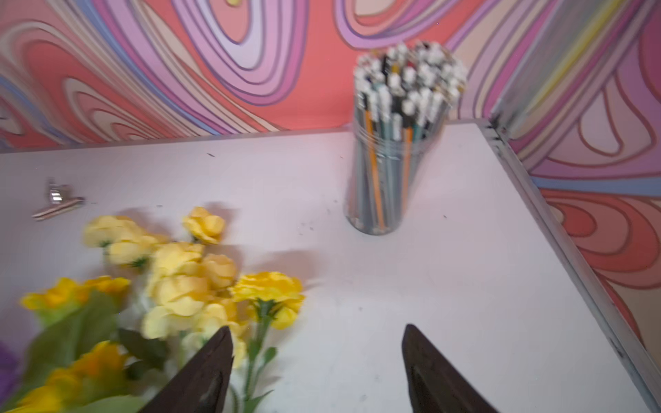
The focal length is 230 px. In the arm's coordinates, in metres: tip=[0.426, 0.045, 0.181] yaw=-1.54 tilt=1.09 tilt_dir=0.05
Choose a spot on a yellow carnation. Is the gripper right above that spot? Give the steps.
Yellow carnation: pixel (203, 224)
Going straight down, the gripper lands at: (326, 366)
Gap right in the picture ≈ -0.152 m
Gap up in the picture ≈ 0.134 m
Picture right, in the arm's axes = (cos(yaw), sin(yaw)) = (cos(-1.54), sin(-1.54)) = (0.031, -1.000)
Picture up, in the arm's axes = (-sin(yaw), cos(yaw)) = (1.000, 0.031)
Move = gap right × picture right + gap up × picture up = -0.152 × (0.031, -1.000) + 0.134 × (1.000, 0.031) = (0.129, 0.156) m
Target = tip + move = (0.426, 0.045) + (0.129, 0.156) = (0.555, 0.201) m
Length of the move = √(0.129² + 0.156²) = 0.202 m
Lined up (within 0.02 m)? 0.202 ≥ 0.02, so no
